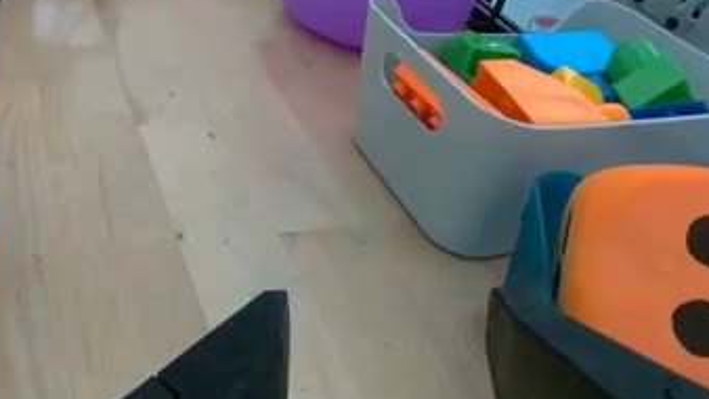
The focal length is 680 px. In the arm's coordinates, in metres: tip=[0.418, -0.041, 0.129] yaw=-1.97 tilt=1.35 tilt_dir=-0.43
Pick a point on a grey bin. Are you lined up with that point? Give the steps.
Grey bin: pixel (458, 171)
Where the gripper would land if it went straight down: below the image
Error right in the image ≈ 0.061 m
Error up in the image ≈ 0.179 m
Image right, in the arm's axes = (cos(yaw), sin(yaw)) = (cos(-1.97), sin(-1.97)) = (-0.389, -0.921)
Image up, in the arm's axes = (-sin(yaw), cos(yaw)) = (0.921, -0.389)
Move = error right × image right + error up × image up = 0.061 × (-0.389, -0.921) + 0.179 × (0.921, -0.389) = (0.141, -0.126) m
New position = tip + move = (0.418, -0.041) + (0.141, -0.126) = (0.559, -0.167) m
Length of the move = √(0.141² + (-0.126)²) = 0.189 m
Lined up (within 0.02 m)? 0.189 ≥ 0.02, so no
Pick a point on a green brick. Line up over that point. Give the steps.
Green brick: pixel (468, 49)
Where the gripper would land if it went straight down: below the image
Error right in the image ≈ 0.077 m
Error up in the image ≈ 0.275 m
Image right, in the arm's axes = (cos(yaw), sin(yaw)) = (cos(-1.97), sin(-1.97)) = (-0.389, -0.921)
Image up, in the arm's axes = (-sin(yaw), cos(yaw)) = (0.921, -0.389)
Move = error right × image right + error up × image up = 0.077 × (-0.389, -0.921) + 0.275 × (0.921, -0.389) = (0.223, -0.178) m
New position = tip + move = (0.418, -0.041) + (0.223, -0.178) = (0.641, -0.219) m
Length of the move = √(0.223² + (-0.178)²) = 0.285 m
Lined up before the move (within 0.02 m)? 0.285 ≥ 0.02, so no
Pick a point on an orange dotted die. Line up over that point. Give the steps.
Orange dotted die: pixel (701, 255)
Where the gripper would land if it went straight down: below the image
Error right in the image ≈ 0.112 m
Error up in the image ≈ 0.083 m
Image right, in the arm's axes = (cos(yaw), sin(yaw)) = (cos(-1.97), sin(-1.97)) = (-0.389, -0.921)
Image up, in the arm's axes = (-sin(yaw), cos(yaw)) = (0.921, -0.389)
Move = error right × image right + error up × image up = 0.112 × (-0.389, -0.921) + 0.083 × (0.921, -0.389) = (0.033, -0.135) m
New position = tip + move = (0.418, -0.041) + (0.033, -0.135) = (0.451, -0.176) m
Length of the move = √(0.033² + (-0.135)²) = 0.139 m
Lined up before the move (within 0.02 m)? 0.139 ≥ 0.02, so no
